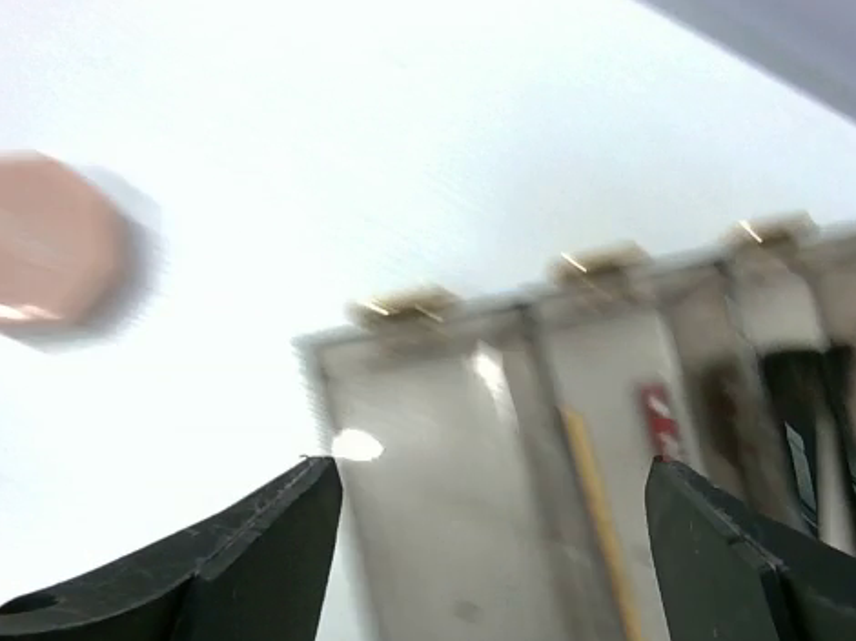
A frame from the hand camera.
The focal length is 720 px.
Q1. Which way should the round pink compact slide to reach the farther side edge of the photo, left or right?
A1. Right

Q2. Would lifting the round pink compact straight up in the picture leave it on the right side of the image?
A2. No

